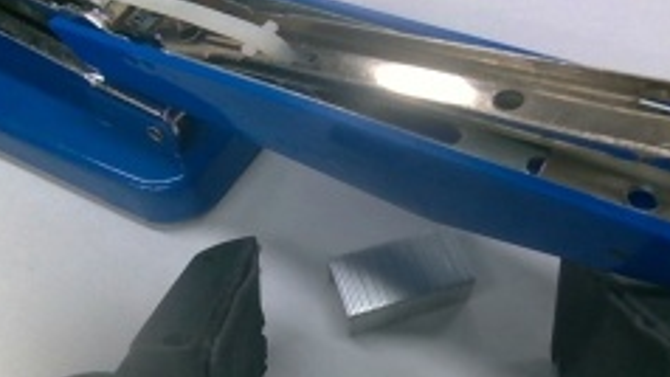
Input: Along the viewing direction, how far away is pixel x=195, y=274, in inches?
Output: 3.3
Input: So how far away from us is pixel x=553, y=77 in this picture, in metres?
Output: 0.082
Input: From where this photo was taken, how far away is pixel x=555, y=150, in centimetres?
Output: 7.8
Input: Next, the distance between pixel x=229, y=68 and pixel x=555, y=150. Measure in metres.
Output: 0.052
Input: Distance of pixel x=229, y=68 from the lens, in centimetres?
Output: 10.0
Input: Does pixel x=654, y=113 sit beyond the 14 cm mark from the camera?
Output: No.
